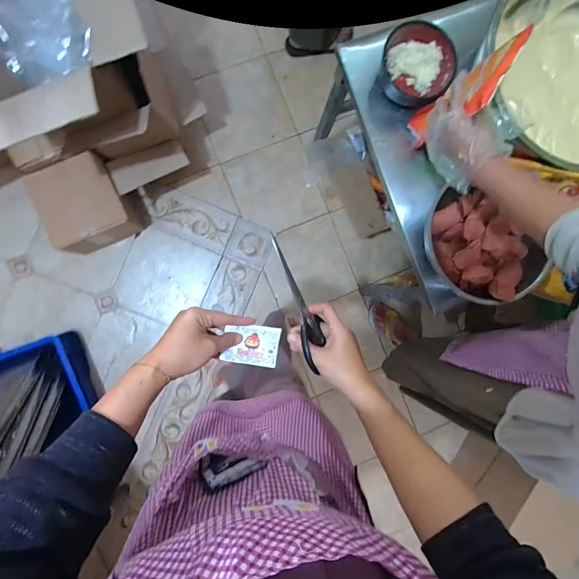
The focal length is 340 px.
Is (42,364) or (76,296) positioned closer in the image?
(42,364)

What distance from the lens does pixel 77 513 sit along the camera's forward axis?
0.289 m

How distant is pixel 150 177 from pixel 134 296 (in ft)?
1.366

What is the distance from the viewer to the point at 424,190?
72.4 cm

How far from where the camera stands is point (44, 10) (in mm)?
721

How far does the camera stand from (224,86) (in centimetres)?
124.5

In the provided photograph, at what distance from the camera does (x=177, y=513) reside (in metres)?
0.405

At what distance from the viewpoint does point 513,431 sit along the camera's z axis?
0.549 metres

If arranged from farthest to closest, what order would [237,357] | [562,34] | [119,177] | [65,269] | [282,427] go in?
1. [65,269]
2. [119,177]
3. [562,34]
4. [282,427]
5. [237,357]

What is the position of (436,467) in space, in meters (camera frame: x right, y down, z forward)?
(0.154, 0.187, 0.362)

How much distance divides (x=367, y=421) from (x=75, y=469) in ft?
0.988

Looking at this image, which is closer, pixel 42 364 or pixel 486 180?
pixel 486 180

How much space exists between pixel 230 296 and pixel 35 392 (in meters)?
0.633

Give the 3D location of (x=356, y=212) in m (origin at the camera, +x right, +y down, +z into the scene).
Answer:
(0.192, -0.221, 0.993)

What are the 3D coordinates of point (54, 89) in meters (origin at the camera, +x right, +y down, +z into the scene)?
(-0.435, -0.369, 0.637)

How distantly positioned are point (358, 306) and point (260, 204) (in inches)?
20.91

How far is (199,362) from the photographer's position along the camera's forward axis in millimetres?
397

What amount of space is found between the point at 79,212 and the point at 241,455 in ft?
3.063

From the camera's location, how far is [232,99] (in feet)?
4.095

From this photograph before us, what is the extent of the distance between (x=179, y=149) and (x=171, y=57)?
25.0 cm

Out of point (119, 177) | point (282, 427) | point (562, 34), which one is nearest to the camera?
point (282, 427)

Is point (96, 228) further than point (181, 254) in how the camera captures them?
No

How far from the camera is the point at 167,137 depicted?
106.0 centimetres
